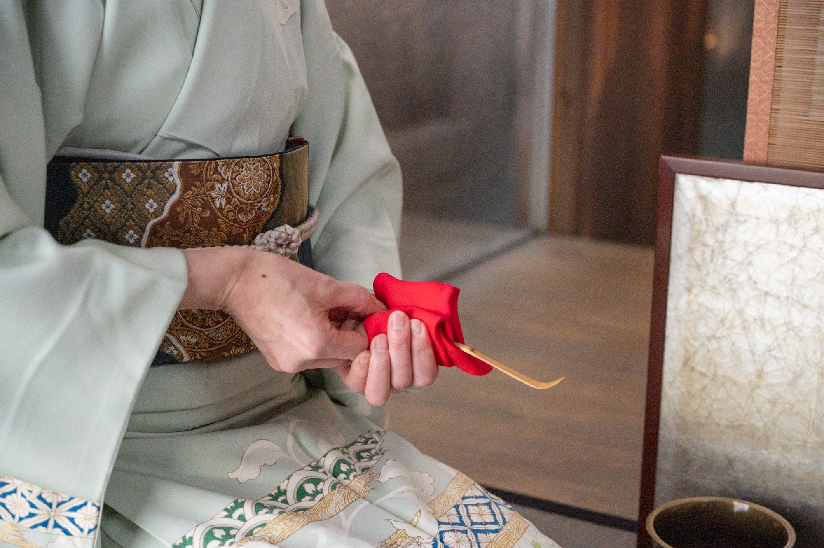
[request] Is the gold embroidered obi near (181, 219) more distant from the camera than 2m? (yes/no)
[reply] No
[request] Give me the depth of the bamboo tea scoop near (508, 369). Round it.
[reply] 101cm
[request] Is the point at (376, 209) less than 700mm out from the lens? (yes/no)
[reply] No
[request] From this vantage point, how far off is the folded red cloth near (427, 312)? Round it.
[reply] 102cm
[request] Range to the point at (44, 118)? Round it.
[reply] 96cm
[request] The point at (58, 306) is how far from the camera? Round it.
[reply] 90cm
